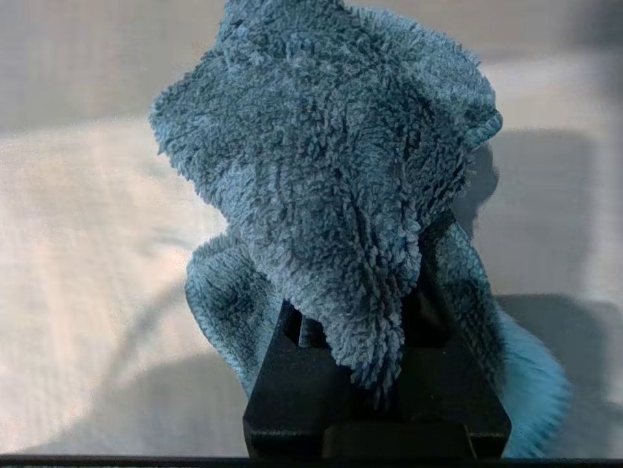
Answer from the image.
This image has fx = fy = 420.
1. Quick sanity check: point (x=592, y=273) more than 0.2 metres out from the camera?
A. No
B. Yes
A
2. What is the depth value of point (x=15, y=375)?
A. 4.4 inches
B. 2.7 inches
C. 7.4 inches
C
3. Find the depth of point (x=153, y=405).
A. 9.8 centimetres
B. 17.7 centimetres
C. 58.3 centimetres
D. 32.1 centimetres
B
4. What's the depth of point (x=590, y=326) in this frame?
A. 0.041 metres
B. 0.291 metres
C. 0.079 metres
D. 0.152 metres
D
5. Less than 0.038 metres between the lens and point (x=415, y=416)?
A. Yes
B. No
B
